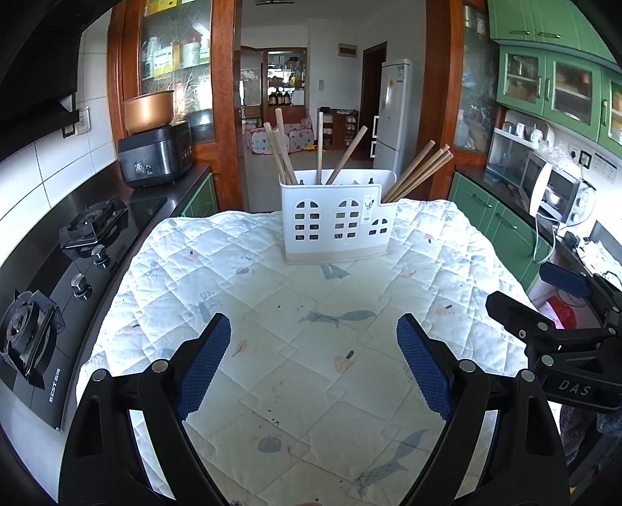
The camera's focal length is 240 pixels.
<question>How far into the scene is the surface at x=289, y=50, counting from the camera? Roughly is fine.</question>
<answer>Maybe 3.37 metres.</answer>
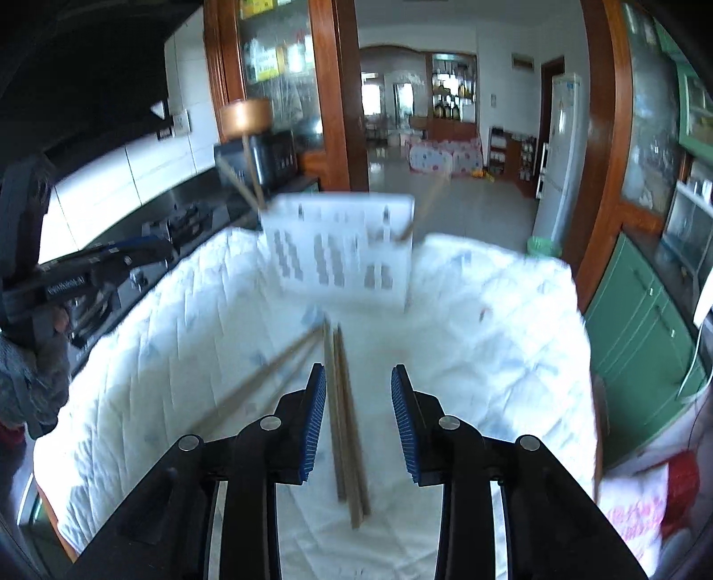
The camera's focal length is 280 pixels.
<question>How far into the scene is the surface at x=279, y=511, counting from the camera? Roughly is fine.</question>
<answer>Maybe 0.19 metres.</answer>
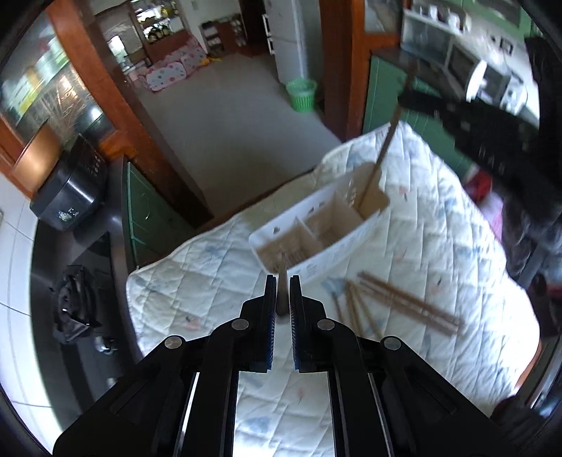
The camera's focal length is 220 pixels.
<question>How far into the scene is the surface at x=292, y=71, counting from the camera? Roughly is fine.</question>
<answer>Maybe 1.65 metres.</answer>
